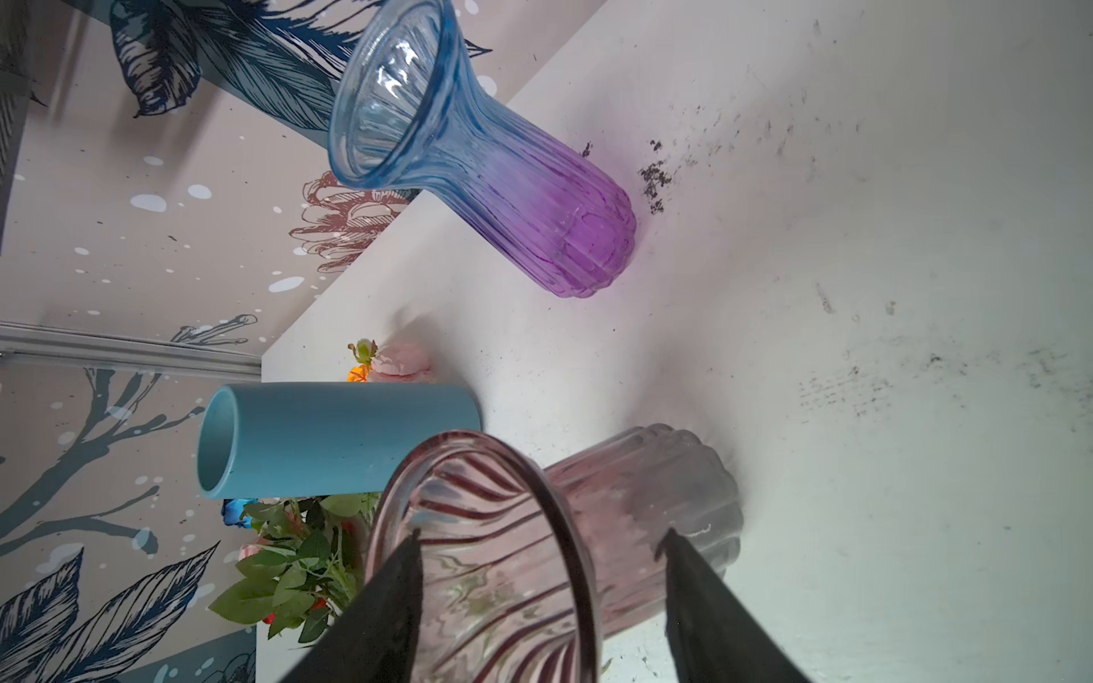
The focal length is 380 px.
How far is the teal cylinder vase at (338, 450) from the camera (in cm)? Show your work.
Actual span: about 8.1 cm
Opposite edges: (337, 383), (339, 493)
Span in pixels = sqrt((339 - 337)^2 + (493 - 383)^2) = 110 px
Depth = focal length * actual span / span in pixels = 380 * 8.1 / 110 = 28.0 cm
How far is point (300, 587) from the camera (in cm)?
47.1
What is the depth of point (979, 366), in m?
0.207
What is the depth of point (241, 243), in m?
0.580
